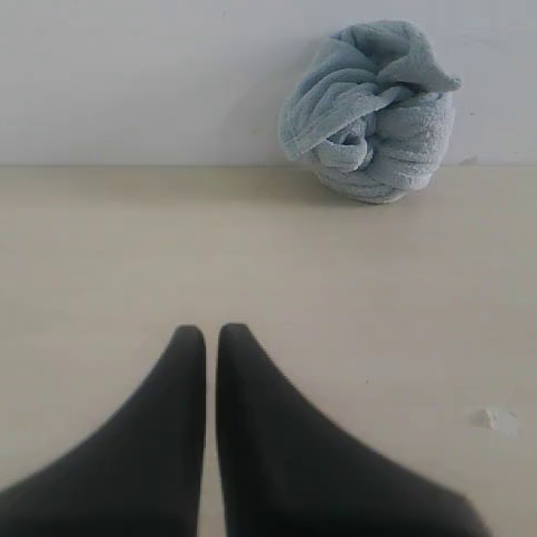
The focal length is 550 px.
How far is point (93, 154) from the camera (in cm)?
68.8
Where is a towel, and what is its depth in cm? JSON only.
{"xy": [367, 116], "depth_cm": 54.4}
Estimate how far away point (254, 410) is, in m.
0.081
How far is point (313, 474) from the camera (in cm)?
6.2
